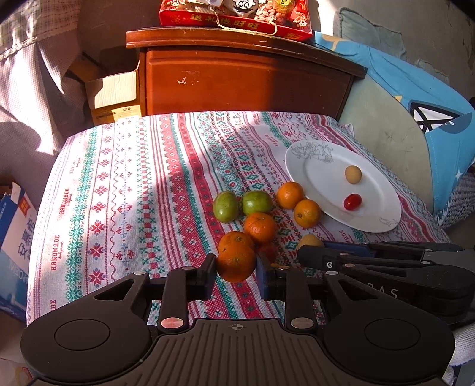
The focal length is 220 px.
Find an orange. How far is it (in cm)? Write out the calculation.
Position in the image: (307, 212)
Edges: (296, 205), (318, 221)
Apparent span = √((318 - 296)² + (221 - 205)²) = 27 px
Real span ≈ 3.0 cm
Distance from the camera = focal length · real span / apparent span = 220 · 3.0 / 27 = 24.4 cm
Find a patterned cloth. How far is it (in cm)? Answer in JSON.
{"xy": [132, 188], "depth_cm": 24.3}
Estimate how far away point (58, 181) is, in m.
0.227
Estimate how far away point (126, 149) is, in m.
0.291
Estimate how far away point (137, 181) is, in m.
0.252
